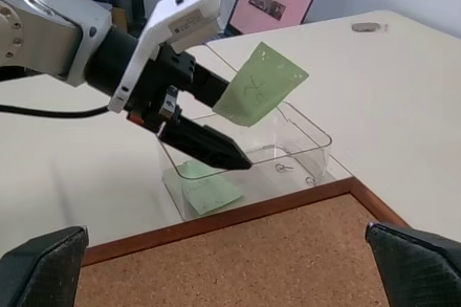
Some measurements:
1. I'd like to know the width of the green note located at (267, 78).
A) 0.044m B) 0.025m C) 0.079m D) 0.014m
A
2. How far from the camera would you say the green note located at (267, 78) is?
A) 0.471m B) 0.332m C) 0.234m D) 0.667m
B
